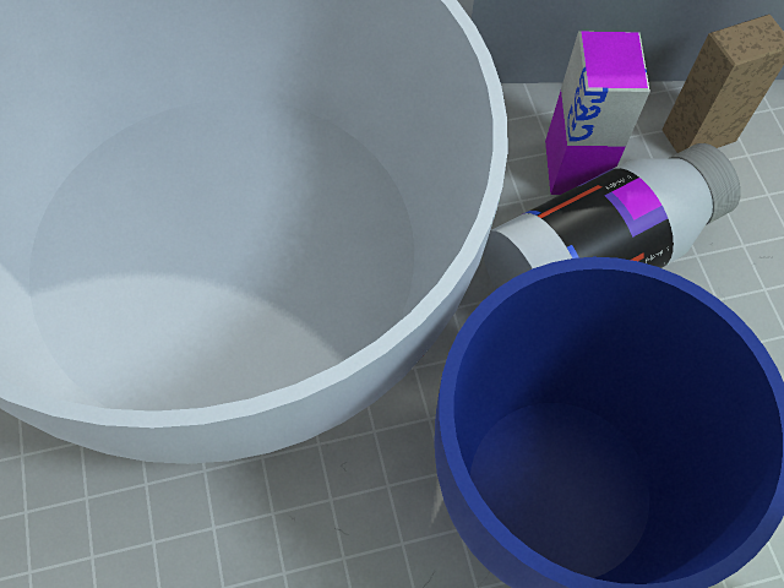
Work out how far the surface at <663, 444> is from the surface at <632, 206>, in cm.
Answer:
8.4
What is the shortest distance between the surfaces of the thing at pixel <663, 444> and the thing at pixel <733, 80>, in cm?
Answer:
10.8
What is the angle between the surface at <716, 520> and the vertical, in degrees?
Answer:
7
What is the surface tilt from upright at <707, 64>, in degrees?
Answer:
0
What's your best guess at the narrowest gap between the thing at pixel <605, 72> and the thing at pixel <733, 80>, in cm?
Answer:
3.0
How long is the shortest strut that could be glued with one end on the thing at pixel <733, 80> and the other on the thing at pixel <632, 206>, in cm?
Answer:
1.2
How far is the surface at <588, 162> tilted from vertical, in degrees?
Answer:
0
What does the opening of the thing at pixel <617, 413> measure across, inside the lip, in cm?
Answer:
8.9
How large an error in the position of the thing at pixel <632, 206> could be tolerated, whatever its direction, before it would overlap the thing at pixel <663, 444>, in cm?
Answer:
1.0
